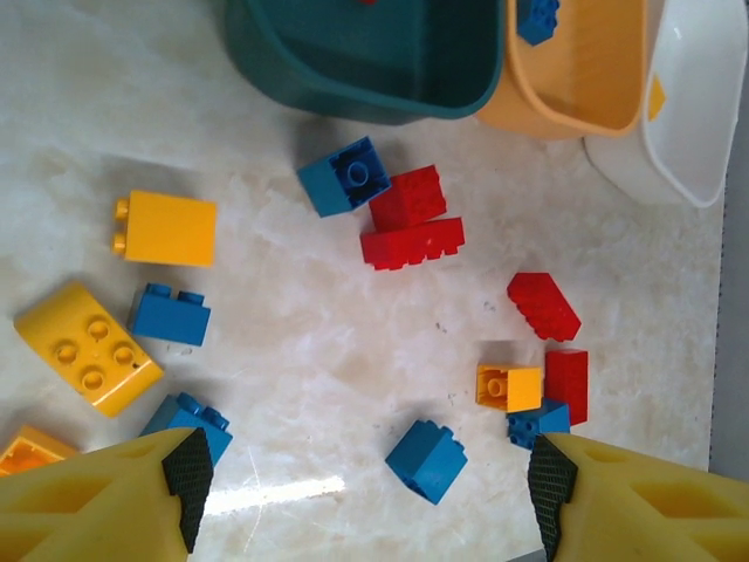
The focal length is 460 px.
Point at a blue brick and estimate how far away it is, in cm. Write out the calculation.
Location: (180, 410)
Opposite edges: (156, 411), (229, 441)
Span in the image = √((229 − 156)² + (441 − 411)²) = 79 px
True span ≈ 4.1 cm
Depth = focal length × true span ÷ span in the image = 460 × 4.1 ÷ 79 = 23.9 cm
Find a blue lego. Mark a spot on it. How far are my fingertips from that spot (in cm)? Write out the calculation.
Where the fingertips would meet: at (370, 453), depth ≈ 9.4 cm
Blue lego: at (427, 459), depth ≈ 29.9 cm
Forward = object depth − fingertip depth = 29.9 − 9.4 = 20.5 cm
Right of the fingertips ≈ 3.9 cm
Down from the fingertips ≈ 7.9 cm
Straight-line distance = √(forward² + right² + down²) = √(20.5² + 3.9² + 7.9²) = 22.3 cm
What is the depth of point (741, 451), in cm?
63.7
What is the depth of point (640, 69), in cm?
36.7
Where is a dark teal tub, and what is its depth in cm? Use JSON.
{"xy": [389, 61], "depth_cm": 30.9}
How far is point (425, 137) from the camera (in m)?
0.333
